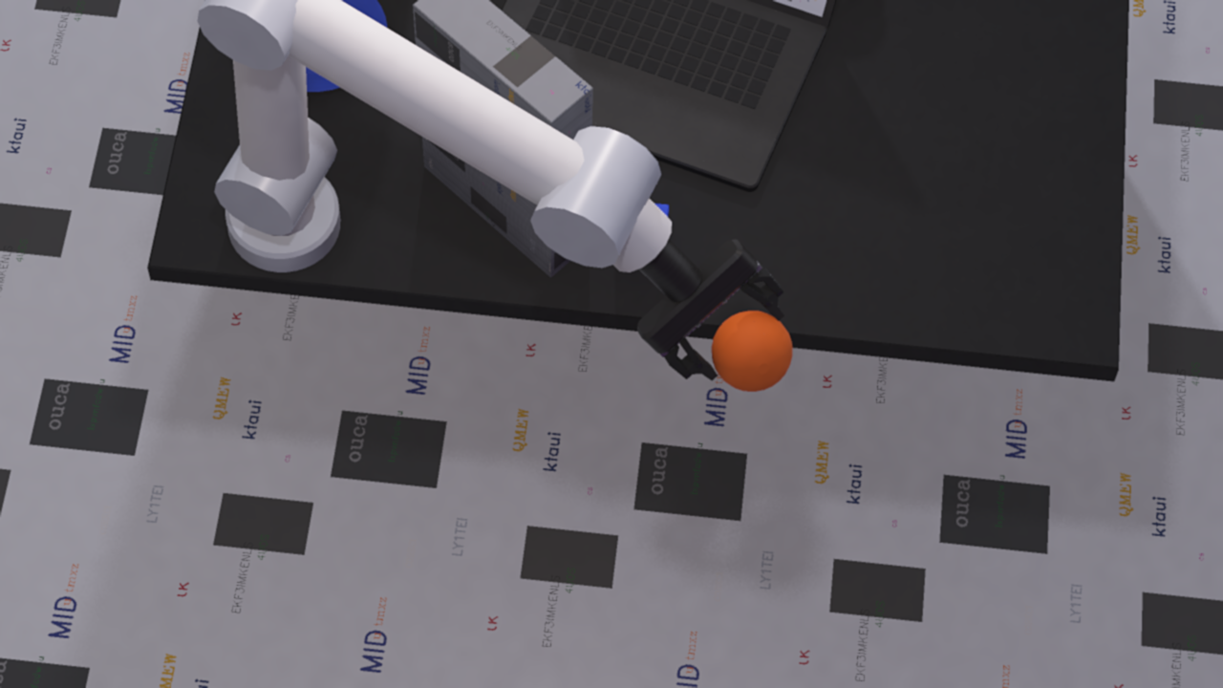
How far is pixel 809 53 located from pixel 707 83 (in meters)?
0.118

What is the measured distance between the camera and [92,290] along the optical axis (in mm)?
3797

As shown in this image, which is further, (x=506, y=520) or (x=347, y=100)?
(x=506, y=520)

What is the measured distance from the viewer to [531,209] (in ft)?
9.474

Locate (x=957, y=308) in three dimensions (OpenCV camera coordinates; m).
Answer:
(0.355, -0.037, 2.961)

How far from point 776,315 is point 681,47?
450mm

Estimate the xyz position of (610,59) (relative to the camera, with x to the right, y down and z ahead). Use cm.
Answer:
(-0.2, -30.3, 308.5)

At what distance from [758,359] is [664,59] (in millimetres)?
477

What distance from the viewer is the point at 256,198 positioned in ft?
9.377

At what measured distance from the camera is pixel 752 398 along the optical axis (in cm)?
373.8

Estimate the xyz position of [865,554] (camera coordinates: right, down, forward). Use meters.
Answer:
(0.319, 0.265, 3.635)

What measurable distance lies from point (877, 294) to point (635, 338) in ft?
2.778

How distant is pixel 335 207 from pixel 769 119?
1.536 feet

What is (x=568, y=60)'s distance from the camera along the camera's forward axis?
10.117ft

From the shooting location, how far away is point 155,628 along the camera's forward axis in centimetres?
356.9

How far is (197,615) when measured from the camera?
11.738 ft

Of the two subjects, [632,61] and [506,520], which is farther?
[506,520]

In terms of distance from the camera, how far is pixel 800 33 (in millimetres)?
3106

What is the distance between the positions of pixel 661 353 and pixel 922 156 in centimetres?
46.6

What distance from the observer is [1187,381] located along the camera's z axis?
3762 mm

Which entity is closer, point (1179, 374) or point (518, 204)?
point (518, 204)
